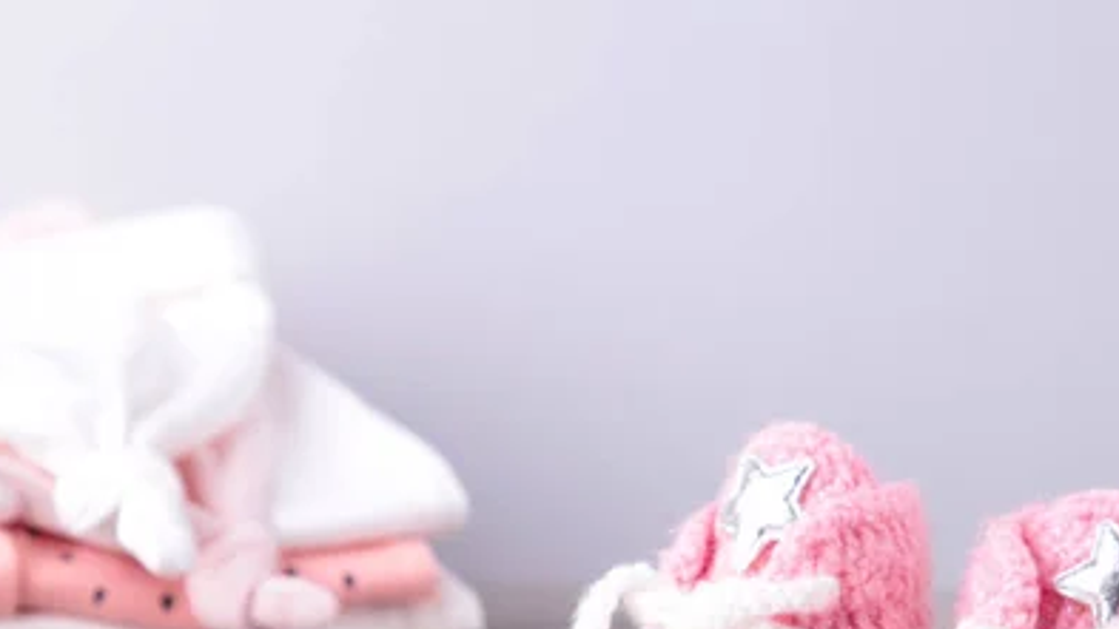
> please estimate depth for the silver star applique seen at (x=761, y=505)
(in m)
~0.452m
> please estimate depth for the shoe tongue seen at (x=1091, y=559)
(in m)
~0.434m
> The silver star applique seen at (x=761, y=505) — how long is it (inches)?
~0.8in
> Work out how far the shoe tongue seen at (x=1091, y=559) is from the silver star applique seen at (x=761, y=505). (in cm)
~5.1cm
